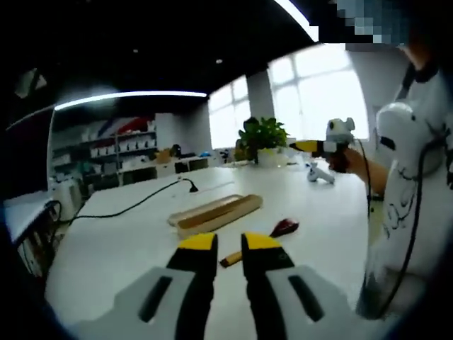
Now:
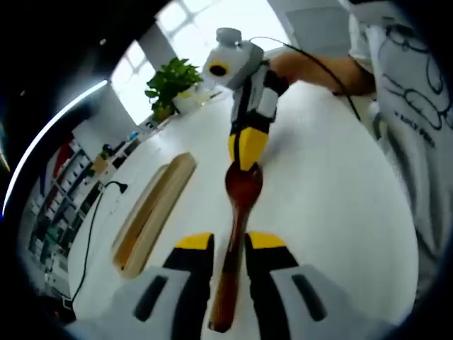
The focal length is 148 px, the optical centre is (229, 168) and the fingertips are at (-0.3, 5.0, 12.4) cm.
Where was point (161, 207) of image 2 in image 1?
[224, 217]
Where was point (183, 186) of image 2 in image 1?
[245, 214]
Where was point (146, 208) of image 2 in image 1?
[213, 212]
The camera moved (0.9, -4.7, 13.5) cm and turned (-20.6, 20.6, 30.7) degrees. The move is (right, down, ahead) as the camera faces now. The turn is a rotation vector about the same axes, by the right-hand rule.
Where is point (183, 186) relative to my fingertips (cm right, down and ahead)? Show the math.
In image 1: (245, 214)
Lens distortion: small
Corrected for the turn = (245, 214) rotated by (20.6, -20.6, -30.7) degrees = (200, 161)
Shift in y = 161 - 186 = -25 px
Pixels from centre = 161 - 168 = -7 px
Depth = (focal length · move down - pixels from centre · move ahead) / shift = (148 · (-4.7) - (-7) · 13.5) / (-25) = (-695.6 - (-94.5)) / (-25) = -601.1 / (-25) = 24.0 cm
Right of the camera ≈ -7.8 cm
Down from the camera ≈ 3.1 cm
Offset = (right, down, depth) - fingertips = (-7.8, 3.1, 24.0) - (-0.3, 5.0, 12.4) = (-7.5, -1.9, 11.6) cm
Between the fingers? no
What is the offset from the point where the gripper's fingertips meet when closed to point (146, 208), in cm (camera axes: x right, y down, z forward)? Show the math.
In image 1: (213, 212)
Lens distortion: too large to triangulate
Depth ≈ 20.4 cm
Right of the camera ≈ -13.4 cm
Down from the camera ≈ 6.4 cm
Offset = (right, down, depth) - fingertips = (-13.4, 6.4, 20.4) - (-0.3, 5.0, 12.4) = (-13.1, 1.4, 8.0) cm
Between the fingers? no
